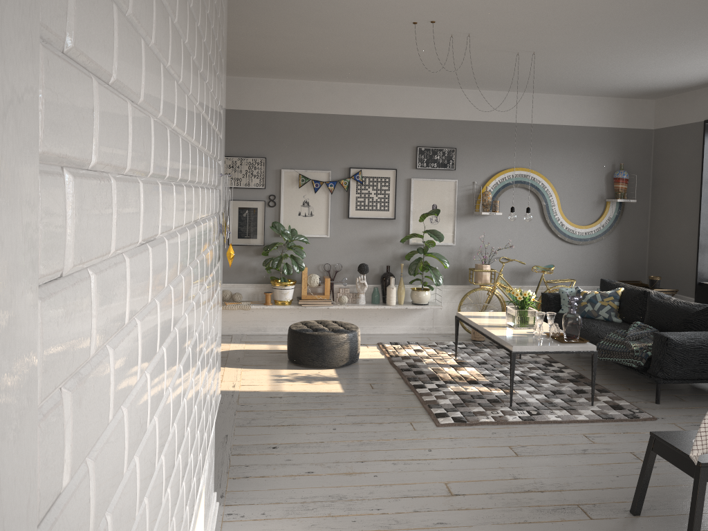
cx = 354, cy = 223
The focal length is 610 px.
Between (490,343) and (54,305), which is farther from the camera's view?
(490,343)

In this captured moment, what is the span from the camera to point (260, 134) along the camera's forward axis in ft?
23.4

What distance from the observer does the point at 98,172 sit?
31.4 inches

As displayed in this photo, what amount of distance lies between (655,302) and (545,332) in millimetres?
1414

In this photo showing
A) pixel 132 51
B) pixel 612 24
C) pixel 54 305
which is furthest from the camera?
pixel 612 24

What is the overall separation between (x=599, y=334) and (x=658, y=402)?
101 cm

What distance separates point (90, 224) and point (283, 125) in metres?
6.55

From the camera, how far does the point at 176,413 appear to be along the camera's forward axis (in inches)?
60.6

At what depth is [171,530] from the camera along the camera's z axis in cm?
150

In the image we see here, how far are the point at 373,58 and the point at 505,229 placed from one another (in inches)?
115

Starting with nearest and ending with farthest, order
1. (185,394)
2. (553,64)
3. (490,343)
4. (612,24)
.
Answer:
(185,394), (612,24), (553,64), (490,343)

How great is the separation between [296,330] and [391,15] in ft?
10.1

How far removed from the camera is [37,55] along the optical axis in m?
0.56

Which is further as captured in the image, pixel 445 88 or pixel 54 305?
pixel 445 88

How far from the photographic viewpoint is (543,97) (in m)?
7.61

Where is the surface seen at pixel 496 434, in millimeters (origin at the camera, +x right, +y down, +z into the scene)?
(1012, 1494, 4334)

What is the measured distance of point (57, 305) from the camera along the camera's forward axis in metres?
0.63

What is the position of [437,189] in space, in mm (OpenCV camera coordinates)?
(1014, -413, 7447)

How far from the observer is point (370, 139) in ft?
24.0

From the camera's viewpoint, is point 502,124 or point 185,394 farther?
point 502,124

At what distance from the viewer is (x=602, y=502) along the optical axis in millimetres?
3391

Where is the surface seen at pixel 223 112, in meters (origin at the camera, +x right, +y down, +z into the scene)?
(-0.64, -0.55, 3.00)

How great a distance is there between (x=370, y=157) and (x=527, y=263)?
238cm
